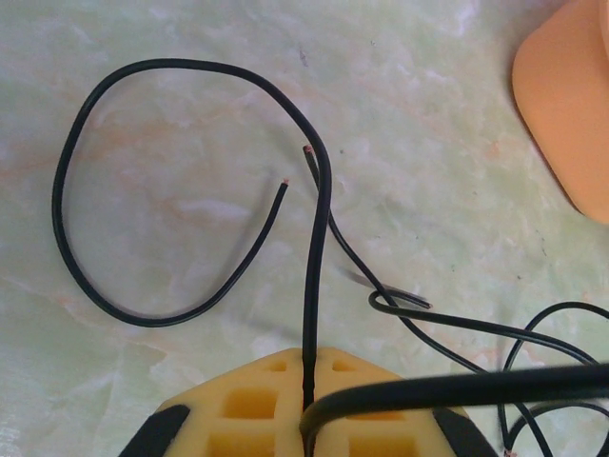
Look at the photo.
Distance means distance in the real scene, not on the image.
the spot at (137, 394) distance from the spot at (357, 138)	15.0 cm
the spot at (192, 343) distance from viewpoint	15.0 cm
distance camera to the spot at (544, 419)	22.3 cm
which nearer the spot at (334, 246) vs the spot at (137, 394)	the spot at (137, 394)
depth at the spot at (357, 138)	19.1 cm
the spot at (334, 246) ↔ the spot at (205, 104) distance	8.7 cm
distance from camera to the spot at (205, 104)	16.2 cm
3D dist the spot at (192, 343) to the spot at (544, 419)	21.5 cm
